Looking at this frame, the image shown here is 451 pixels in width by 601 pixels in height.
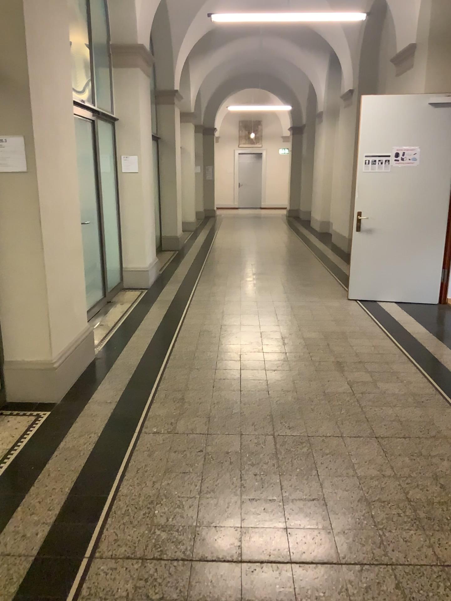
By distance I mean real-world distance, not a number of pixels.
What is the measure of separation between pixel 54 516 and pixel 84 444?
631 mm

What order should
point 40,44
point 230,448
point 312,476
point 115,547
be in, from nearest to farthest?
point 115,547
point 312,476
point 230,448
point 40,44

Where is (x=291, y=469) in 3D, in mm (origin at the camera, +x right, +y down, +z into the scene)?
(352, 926, 2631)

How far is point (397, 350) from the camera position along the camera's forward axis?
4.38 meters

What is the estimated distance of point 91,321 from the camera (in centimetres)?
455

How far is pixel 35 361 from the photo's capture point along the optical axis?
133 inches

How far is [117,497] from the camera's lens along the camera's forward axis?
239 cm

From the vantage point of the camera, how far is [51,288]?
3.36m

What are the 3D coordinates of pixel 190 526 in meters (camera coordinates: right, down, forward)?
(-0.15, 1.03, 2.21)

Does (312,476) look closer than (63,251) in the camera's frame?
Yes

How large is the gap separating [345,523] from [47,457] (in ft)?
5.24

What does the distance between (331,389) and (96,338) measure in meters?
2.03

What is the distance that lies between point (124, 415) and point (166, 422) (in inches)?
11.8

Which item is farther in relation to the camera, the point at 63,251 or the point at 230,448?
the point at 63,251

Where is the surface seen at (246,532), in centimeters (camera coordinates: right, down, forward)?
(10, 104, 218)

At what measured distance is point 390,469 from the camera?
262cm

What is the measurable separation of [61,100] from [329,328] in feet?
10.3

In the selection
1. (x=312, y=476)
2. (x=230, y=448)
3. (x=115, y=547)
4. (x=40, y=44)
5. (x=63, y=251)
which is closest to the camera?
(x=115, y=547)

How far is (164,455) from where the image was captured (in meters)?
2.76

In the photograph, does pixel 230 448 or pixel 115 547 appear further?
pixel 230 448

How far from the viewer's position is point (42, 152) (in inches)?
126

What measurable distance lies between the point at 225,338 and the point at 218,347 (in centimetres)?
26

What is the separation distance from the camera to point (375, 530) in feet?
7.16
